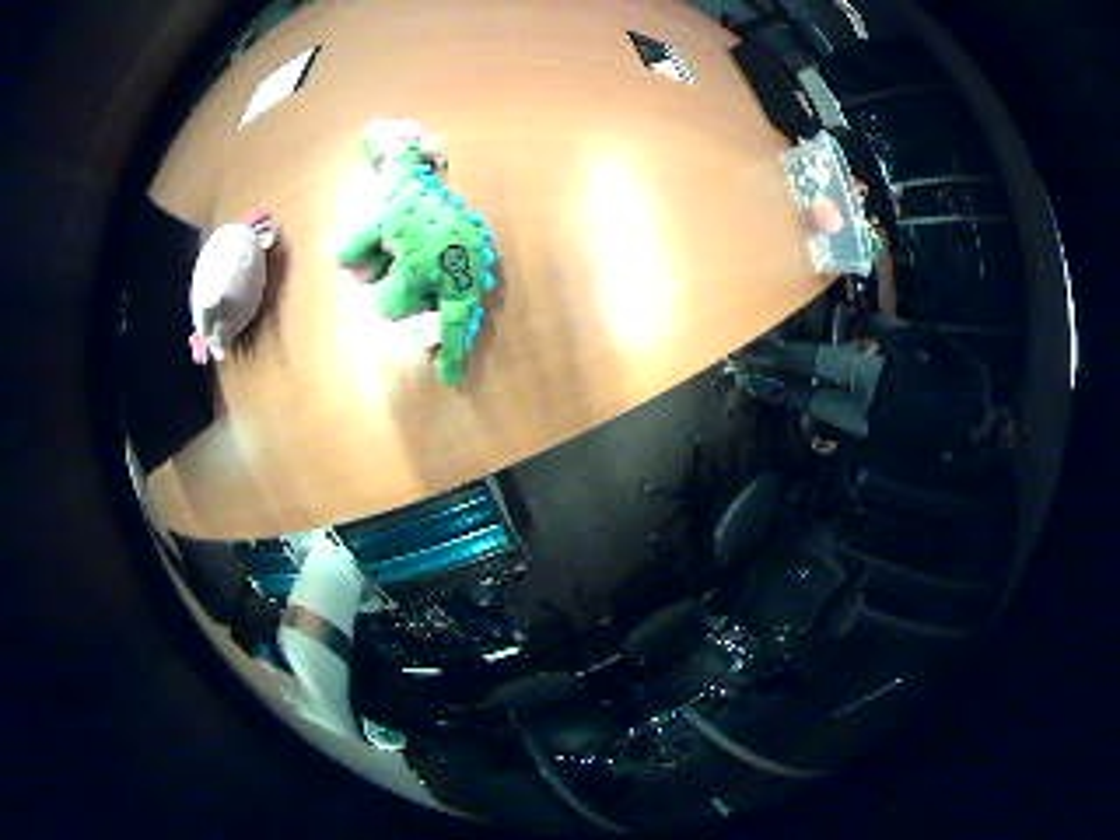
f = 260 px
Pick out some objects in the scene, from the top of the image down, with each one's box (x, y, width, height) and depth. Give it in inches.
1. green dinosaur plush toy: [340, 119, 157, 266], 6.9 in
2. dark office chair: [714, 472, 70, 95], 40.2 in

